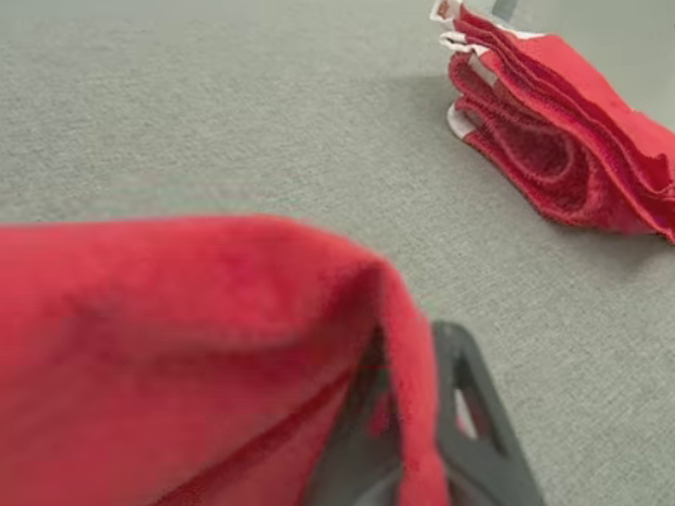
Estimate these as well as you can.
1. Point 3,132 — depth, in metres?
Around 0.288 m.
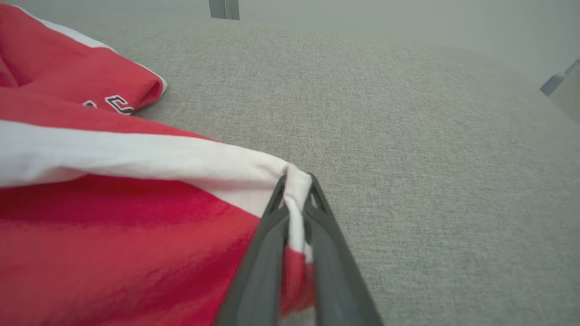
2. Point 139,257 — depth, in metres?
Around 0.090 m.
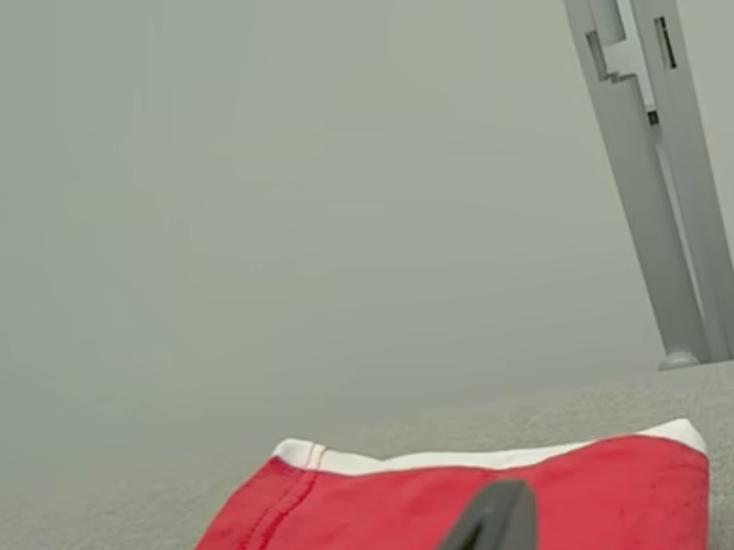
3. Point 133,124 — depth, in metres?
Around 0.896 m.
